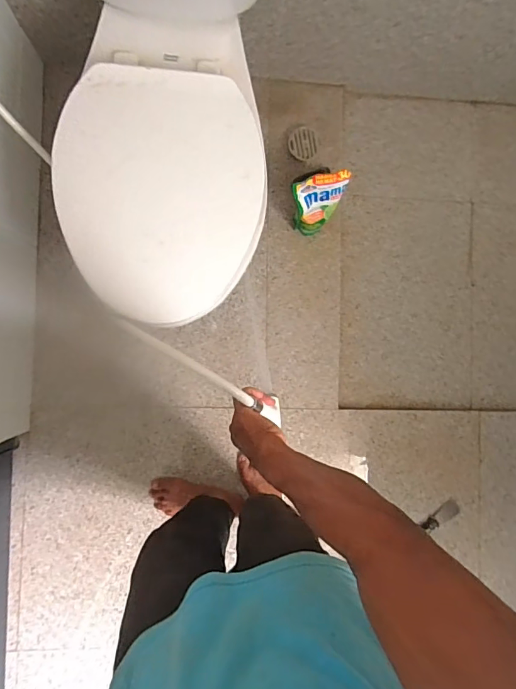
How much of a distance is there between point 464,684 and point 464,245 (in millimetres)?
1237

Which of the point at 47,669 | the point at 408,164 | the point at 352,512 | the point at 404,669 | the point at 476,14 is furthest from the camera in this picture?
the point at 408,164

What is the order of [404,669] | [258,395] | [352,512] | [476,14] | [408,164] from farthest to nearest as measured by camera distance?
[408,164] > [476,14] > [258,395] > [352,512] > [404,669]

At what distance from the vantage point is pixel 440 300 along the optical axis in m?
1.243

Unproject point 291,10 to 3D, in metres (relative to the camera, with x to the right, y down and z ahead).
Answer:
(0.073, -0.736, 0.955)

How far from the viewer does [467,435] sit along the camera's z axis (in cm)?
120.3

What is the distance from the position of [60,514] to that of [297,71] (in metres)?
1.325

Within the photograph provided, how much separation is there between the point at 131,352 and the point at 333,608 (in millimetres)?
822

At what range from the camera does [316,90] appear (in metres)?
1.237

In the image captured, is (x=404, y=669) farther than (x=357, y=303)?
No

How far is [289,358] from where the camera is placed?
1166mm

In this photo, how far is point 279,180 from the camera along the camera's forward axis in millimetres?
1203

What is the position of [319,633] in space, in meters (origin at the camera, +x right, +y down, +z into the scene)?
(0.055, 0.256, 0.385)

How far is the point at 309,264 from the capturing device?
1.183 meters

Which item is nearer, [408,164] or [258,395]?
[258,395]

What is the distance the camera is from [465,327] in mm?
1257

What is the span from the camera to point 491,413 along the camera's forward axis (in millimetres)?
1229

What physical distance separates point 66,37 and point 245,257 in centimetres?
75.9

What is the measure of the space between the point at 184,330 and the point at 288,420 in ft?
1.203

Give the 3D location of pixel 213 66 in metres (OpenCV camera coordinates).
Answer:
(-0.081, -0.500, 0.779)

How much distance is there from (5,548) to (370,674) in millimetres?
1033

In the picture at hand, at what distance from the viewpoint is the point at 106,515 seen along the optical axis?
3.616 ft
